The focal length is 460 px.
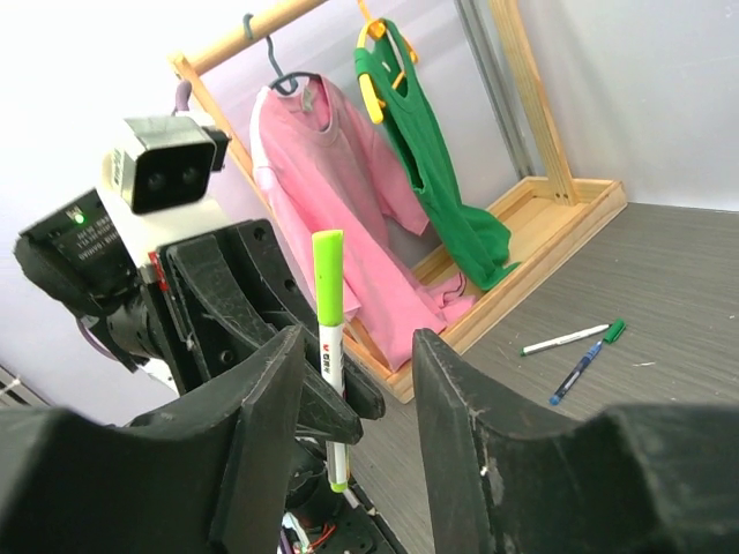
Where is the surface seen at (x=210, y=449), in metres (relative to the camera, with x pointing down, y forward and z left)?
(0.023, 0.061, 0.021)

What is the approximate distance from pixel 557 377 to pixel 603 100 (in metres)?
0.494

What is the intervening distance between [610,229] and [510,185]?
10.93 inches

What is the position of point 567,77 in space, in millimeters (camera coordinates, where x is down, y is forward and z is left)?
(-364, 801, -364)

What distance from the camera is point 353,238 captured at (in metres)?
0.624

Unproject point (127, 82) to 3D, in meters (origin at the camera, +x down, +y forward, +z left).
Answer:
(-0.290, 0.652, 0.342)

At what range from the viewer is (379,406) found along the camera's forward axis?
8.13 inches

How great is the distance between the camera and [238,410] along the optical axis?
79 mm

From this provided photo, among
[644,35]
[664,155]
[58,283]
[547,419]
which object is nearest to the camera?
[547,419]

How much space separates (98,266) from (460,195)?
760 mm

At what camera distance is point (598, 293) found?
703 mm

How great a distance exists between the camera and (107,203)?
0.223 metres

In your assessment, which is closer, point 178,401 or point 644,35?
point 178,401

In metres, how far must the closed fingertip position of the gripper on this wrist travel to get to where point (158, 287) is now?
0.124

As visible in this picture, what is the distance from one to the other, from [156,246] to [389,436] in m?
0.541

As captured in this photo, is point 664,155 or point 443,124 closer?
point 664,155

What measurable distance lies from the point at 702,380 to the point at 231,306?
556 mm

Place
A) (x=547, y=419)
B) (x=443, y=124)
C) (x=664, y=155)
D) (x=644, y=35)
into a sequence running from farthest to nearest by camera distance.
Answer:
(x=443, y=124)
(x=664, y=155)
(x=644, y=35)
(x=547, y=419)

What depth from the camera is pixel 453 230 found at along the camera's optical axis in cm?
69.3

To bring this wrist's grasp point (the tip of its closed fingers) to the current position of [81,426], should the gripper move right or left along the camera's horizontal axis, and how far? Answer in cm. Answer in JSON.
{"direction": "left", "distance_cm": 2.2}

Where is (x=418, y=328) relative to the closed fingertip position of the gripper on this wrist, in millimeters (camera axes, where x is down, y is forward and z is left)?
(53, 547, -87)

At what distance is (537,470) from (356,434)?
156 mm

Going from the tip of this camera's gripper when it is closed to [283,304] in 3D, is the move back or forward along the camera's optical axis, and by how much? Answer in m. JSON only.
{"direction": "forward", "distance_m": 0.080}

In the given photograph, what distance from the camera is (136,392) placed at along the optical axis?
76.5 cm

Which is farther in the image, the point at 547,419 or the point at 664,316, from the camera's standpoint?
the point at 664,316

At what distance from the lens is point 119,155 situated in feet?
0.675

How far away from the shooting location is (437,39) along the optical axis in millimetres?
860
